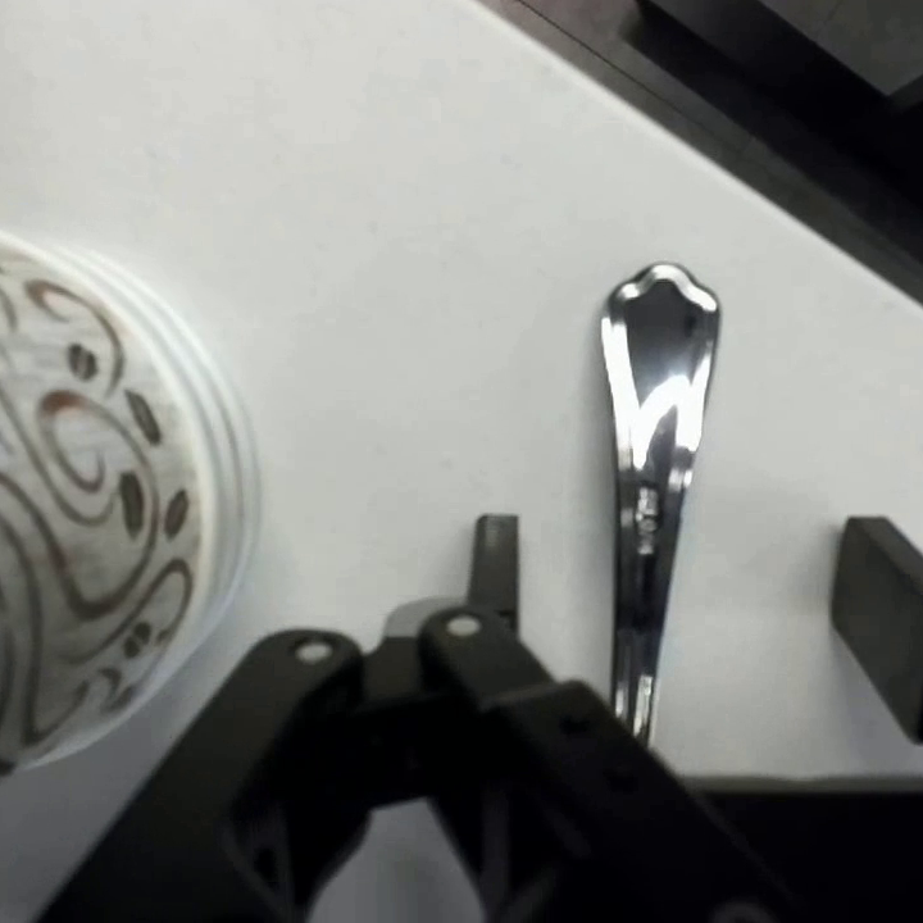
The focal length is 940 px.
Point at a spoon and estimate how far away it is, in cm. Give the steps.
Position in the image: (653, 486)
Endpoints: (611, 685), (668, 266)
Size in pixels = √((668 - 611)² + (685 - 266)²) = 423 px
Physical size ≈ 7.6 cm
Distance = focal length × physical size / size in pixels = 940 × 7.6 / 423 = 16.9 cm
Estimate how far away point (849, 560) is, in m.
0.16
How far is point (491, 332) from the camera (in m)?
0.17
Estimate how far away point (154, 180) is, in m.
0.16
